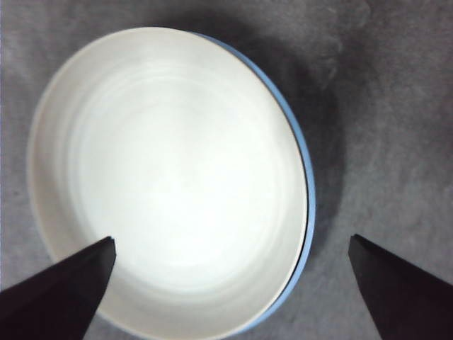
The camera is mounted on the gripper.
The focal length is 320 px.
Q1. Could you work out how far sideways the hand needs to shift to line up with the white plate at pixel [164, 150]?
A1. 5.0 centimetres to the left

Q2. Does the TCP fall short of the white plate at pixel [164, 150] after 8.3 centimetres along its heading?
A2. yes

